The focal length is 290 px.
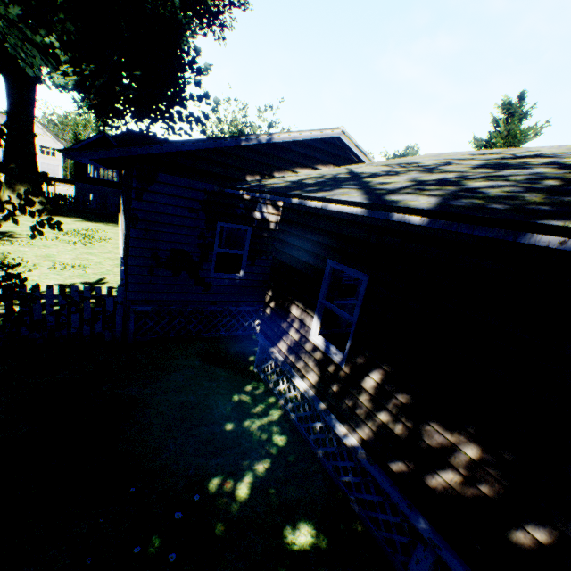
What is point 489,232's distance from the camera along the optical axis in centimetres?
185

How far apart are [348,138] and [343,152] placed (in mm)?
706

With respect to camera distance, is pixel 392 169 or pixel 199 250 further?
pixel 199 250

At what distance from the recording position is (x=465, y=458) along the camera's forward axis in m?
3.07

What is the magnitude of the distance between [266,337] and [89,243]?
15445 mm

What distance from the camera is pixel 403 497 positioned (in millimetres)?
3645

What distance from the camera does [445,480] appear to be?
3238 millimetres

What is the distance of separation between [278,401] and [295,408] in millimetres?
672

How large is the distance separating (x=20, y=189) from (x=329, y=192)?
91.4ft

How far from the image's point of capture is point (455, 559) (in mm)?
3049

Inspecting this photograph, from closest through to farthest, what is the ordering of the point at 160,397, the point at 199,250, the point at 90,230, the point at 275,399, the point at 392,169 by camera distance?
the point at 392,169 → the point at 160,397 → the point at 275,399 → the point at 199,250 → the point at 90,230

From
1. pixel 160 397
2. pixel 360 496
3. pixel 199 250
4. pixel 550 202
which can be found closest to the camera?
pixel 550 202

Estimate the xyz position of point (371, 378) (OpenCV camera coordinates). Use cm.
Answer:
(127, 137, 421)

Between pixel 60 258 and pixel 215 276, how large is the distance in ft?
32.7

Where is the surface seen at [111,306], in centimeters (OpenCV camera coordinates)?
(-443, 53, 725)

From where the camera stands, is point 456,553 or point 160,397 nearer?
point 456,553

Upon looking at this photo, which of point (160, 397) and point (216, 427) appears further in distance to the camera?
point (160, 397)

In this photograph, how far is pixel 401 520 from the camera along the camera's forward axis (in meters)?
3.79

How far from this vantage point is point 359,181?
13.8ft

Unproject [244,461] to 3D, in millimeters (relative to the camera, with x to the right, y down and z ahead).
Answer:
(-717, 3045, 4934)

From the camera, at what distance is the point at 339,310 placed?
191 inches

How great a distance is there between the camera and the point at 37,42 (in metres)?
16.6

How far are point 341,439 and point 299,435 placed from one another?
119cm
